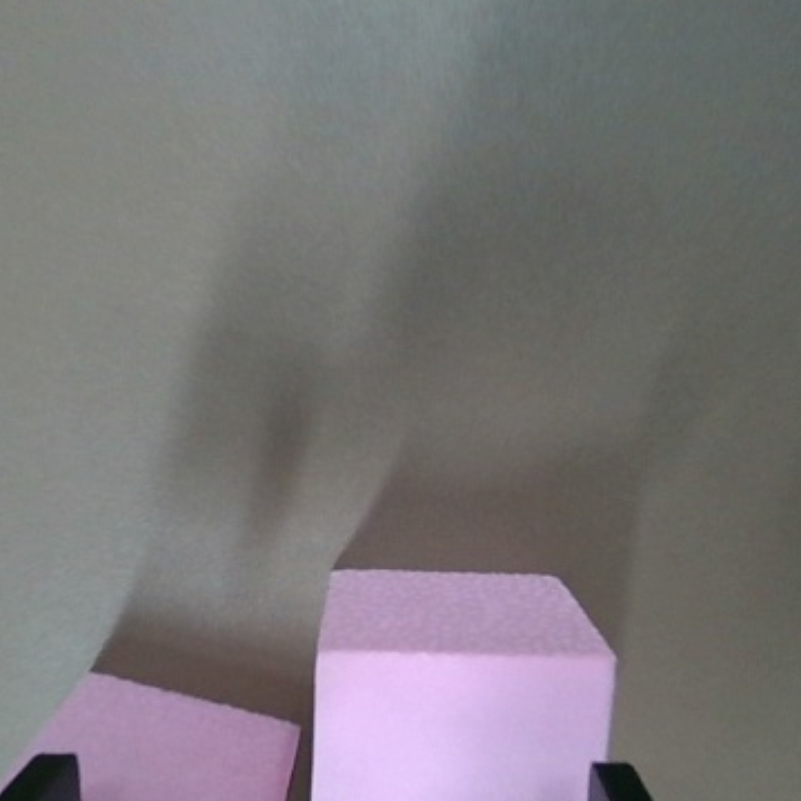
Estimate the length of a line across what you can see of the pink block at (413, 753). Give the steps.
True size ≈ 5.6 cm
Edges: (315, 750), (593, 761)
Size in pixels = √((593 - 315)² + (761 - 750)²) = 278 px
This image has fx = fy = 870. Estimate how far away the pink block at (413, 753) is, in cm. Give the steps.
Depth = focal length · true size / size in pixels = 870 · 5.6 / 278 = 17.5 cm
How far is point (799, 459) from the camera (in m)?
0.222
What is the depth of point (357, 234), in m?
0.211
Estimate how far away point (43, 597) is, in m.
0.229
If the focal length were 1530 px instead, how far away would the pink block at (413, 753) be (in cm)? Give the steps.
Depth = focal length · true size / size in pixels = 1530 · 5.6 / 278 = 30.8 cm
